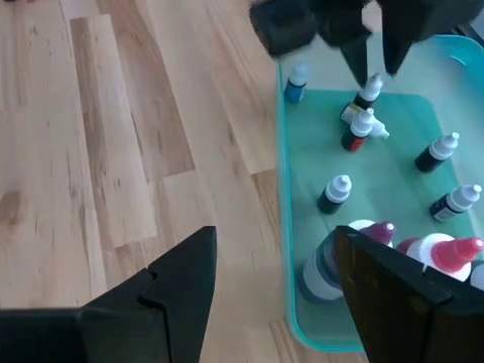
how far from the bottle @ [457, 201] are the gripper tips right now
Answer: 8.4 inches
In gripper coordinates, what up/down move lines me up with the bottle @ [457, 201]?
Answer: 1.9 inches down
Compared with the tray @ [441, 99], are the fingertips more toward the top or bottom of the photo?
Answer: bottom
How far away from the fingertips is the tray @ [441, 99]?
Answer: 12.8 inches
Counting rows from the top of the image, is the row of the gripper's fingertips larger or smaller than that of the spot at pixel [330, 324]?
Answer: smaller
